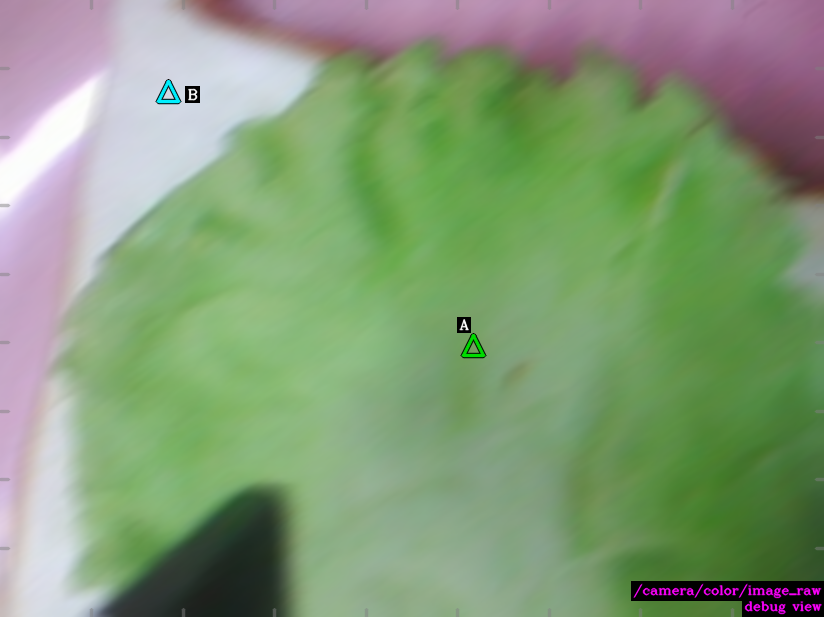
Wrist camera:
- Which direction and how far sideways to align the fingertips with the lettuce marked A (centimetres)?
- 0.8 cm to the left, approximately.
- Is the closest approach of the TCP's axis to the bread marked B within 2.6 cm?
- no
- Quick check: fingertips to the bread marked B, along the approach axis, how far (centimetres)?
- 5.3 cm in the pointing direction.
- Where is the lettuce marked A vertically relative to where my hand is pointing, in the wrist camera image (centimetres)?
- Target offset 0.7 cm up.
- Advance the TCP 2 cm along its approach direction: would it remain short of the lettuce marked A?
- yes
